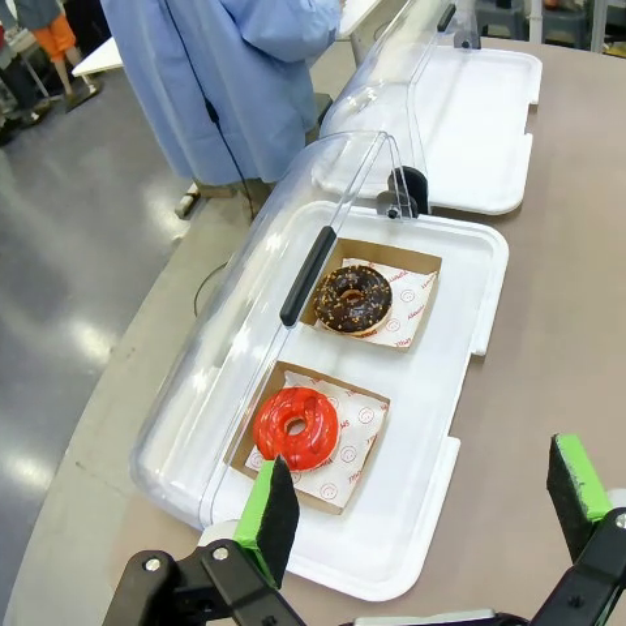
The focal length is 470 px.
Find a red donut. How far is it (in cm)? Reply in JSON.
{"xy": [304, 449], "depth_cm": 46.1}
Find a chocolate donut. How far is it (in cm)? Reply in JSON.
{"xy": [354, 299], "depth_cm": 55.5}
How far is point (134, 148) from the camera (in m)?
2.397
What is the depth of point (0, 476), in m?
1.440
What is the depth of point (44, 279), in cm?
194.6
